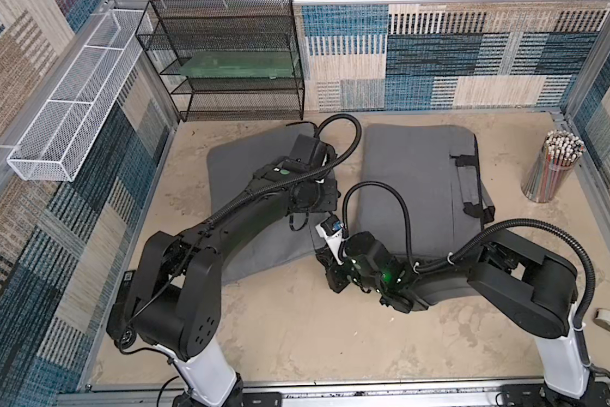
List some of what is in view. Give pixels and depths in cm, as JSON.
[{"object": "cup of pencils", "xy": [560, 150], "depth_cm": 90.0}, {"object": "green tray on shelf", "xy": [241, 65], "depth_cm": 95.1}, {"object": "white wire mesh basket", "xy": [51, 145], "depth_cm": 71.3}, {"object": "black wire mesh shelf", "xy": [221, 58], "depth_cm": 99.6}]
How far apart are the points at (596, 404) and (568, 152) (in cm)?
48.3
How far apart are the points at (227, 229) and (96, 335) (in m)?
0.611
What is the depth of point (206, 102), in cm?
121.4
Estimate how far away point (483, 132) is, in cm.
119.5
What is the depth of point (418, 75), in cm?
118.3
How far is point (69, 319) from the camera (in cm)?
80.8
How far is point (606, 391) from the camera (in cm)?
76.9
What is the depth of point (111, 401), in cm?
78.9
